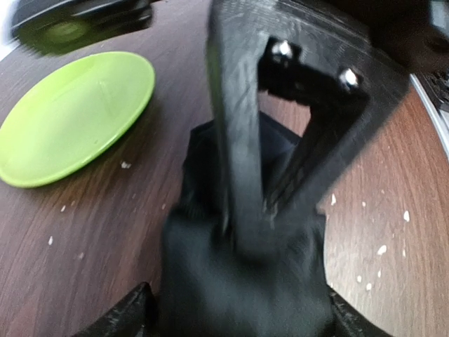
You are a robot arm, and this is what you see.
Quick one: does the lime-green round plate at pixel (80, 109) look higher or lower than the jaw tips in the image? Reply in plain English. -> In the image, the lime-green round plate at pixel (80, 109) appears higher than the jaw tips.
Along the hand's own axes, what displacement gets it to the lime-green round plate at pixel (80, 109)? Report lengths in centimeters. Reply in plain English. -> Roughly 12.8 centimetres to the left, 6.9 centimetres up and 10.9 centimetres forward.
